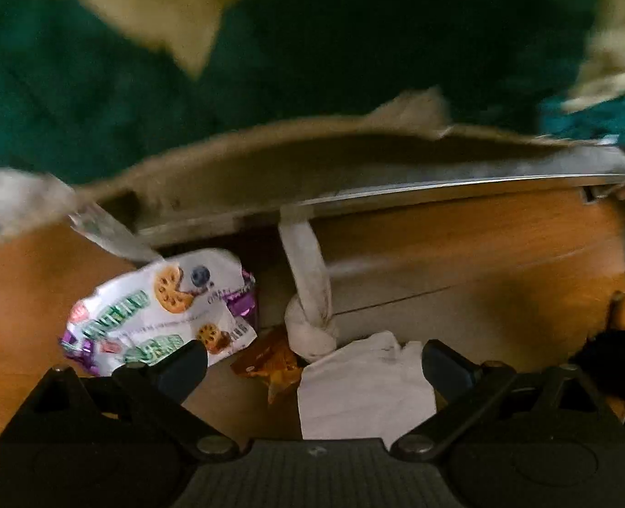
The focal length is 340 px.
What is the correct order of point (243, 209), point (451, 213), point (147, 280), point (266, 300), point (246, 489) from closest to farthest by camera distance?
point (246, 489) → point (243, 209) → point (147, 280) → point (266, 300) → point (451, 213)

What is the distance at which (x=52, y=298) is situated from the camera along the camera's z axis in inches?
10.71

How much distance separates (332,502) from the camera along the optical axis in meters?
0.045

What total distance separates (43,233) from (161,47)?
336 mm

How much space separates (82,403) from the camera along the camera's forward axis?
63 millimetres

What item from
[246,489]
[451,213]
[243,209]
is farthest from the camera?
[451,213]

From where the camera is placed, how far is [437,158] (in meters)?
0.221

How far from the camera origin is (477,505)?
4.0cm

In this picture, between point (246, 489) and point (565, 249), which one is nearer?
point (246, 489)

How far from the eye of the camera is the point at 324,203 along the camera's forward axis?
0.219 metres

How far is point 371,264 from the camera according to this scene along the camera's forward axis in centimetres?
31.2

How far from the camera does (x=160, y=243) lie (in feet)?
0.721

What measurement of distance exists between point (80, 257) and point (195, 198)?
0.617 feet

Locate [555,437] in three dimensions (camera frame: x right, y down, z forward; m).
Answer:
(0.048, 0.036, 0.048)

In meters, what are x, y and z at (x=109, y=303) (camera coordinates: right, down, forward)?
(-0.167, 0.040, 0.244)

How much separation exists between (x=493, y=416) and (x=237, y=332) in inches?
9.04

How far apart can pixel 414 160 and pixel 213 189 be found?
0.133 metres

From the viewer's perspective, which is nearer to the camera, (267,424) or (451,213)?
(267,424)

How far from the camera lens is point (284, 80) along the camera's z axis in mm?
88

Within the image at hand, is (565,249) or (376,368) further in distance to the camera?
(565,249)

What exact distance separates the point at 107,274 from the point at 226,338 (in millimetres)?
136

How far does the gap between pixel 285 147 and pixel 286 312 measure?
134mm

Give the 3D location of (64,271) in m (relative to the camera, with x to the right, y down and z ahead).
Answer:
(-0.252, 0.016, 0.280)
